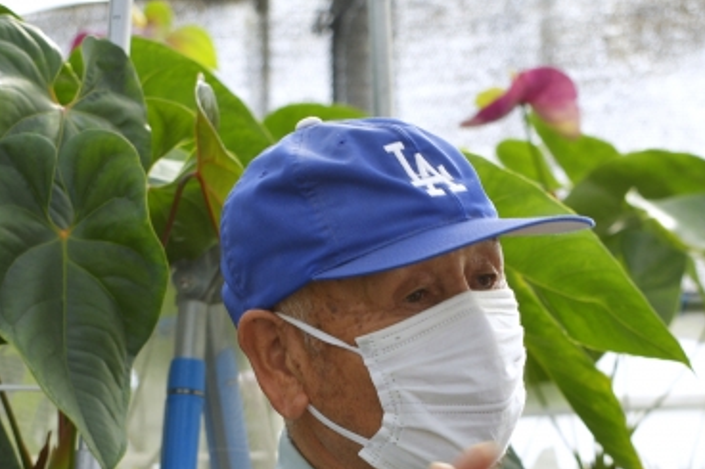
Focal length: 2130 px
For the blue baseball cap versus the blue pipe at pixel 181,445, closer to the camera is the blue baseball cap.
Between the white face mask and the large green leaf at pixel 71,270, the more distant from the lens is the large green leaf.
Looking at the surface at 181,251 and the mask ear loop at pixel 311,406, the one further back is the surface at 181,251.
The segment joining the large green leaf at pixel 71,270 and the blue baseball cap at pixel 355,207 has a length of 0.41m.
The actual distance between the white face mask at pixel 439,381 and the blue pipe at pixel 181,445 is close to 0.52m.
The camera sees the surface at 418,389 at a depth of 1.45m.
